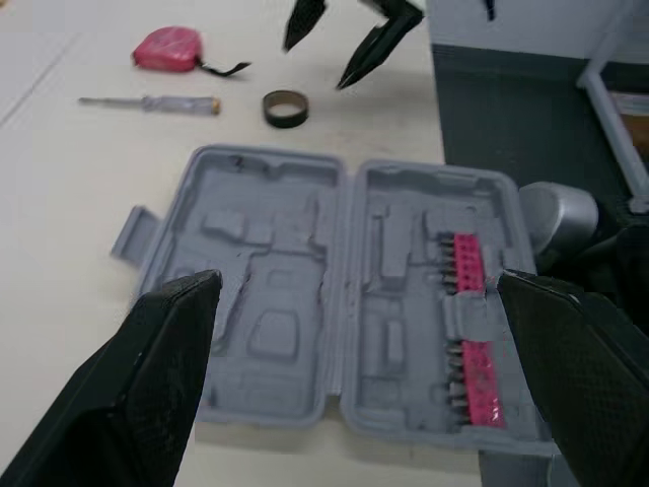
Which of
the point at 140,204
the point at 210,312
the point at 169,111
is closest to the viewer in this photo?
the point at 210,312

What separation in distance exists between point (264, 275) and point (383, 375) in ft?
0.325

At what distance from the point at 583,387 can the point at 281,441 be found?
18.1 cm

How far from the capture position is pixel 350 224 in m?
0.276

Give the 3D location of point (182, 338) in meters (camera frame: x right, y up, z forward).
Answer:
(-0.027, -0.018, 0.073)

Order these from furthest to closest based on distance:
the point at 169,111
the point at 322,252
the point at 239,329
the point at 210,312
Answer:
the point at 169,111 > the point at 322,252 > the point at 239,329 > the point at 210,312

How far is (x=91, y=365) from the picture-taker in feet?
0.197

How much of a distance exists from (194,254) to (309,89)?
0.218m

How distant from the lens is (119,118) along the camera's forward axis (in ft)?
1.191

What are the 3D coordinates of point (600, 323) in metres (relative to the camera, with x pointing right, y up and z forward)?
(0.046, -0.014, 0.067)

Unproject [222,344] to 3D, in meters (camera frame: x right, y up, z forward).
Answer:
(-0.062, -0.059, 0.234)

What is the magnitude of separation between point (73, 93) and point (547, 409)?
0.456 meters

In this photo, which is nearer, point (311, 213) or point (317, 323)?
point (317, 323)

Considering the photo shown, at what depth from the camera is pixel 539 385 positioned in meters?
0.083

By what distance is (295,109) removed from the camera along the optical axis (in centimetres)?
37.9

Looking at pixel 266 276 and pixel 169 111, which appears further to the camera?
pixel 169 111

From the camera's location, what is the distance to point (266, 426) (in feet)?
0.718

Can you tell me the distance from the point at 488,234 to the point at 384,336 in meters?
0.110

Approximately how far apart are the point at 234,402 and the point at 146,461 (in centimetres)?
16.9

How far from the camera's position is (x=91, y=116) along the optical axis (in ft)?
1.194

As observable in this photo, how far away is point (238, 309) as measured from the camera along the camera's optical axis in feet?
0.815

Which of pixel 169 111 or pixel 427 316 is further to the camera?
pixel 169 111

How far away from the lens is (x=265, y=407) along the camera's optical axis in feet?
0.715
